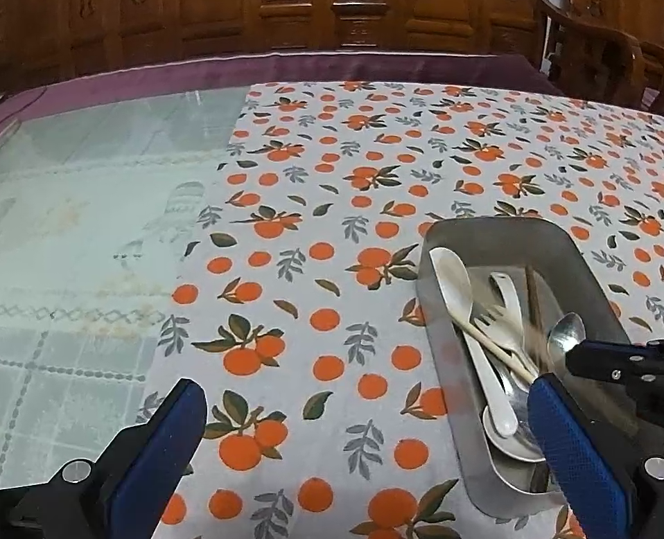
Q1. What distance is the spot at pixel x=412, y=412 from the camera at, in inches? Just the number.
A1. 10.2

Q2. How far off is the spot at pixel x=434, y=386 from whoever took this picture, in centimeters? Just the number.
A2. 27.3

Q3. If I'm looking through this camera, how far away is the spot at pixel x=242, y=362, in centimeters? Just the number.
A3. 29.0

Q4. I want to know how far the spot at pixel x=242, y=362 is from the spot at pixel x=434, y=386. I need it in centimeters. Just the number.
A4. 13.3

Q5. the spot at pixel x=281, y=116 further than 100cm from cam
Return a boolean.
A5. false

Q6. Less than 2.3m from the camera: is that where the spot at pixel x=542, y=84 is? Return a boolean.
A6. true

